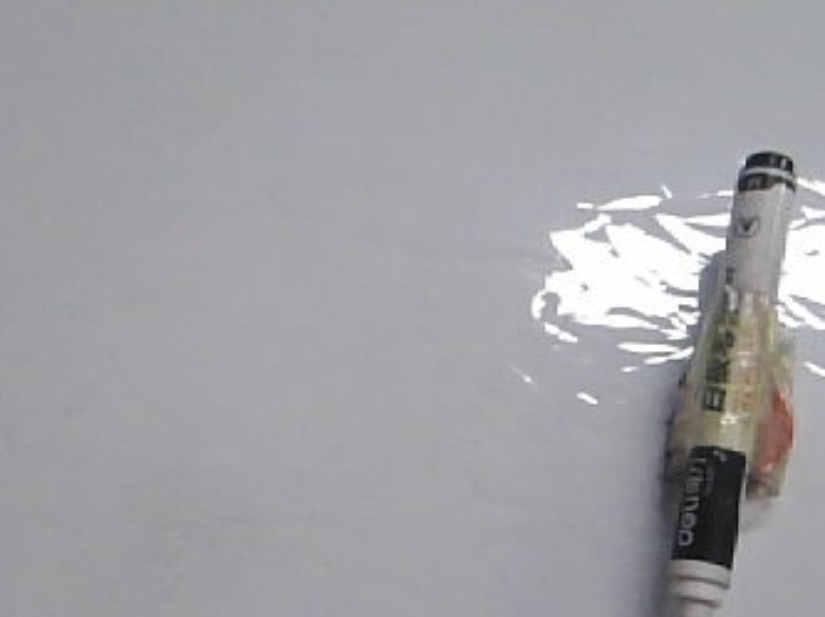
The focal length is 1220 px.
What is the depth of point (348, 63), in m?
0.352
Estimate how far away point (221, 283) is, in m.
0.328
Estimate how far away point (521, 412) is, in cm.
31.5
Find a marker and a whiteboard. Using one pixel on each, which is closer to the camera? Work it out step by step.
Marker: at (734, 417), depth ≈ 28.8 cm
Whiteboard: at (189, 310), depth ≈ 32.5 cm
Comparison: 28.8 < 32.5
Closer to the camera: marker
